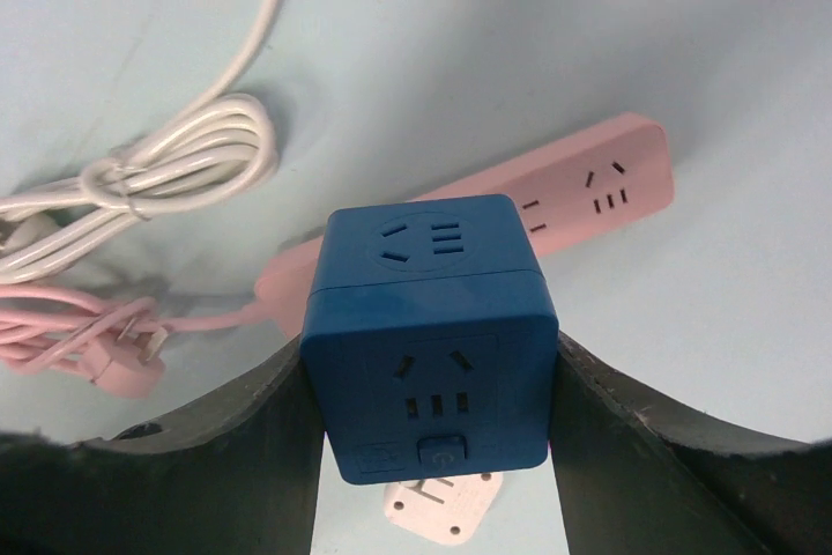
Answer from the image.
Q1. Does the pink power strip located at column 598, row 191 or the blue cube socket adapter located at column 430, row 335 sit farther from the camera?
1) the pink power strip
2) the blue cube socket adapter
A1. 1

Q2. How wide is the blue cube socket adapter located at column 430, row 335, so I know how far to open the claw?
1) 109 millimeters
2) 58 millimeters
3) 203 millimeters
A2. 2

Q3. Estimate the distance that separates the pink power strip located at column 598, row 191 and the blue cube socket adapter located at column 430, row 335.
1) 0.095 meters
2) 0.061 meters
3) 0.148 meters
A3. 3

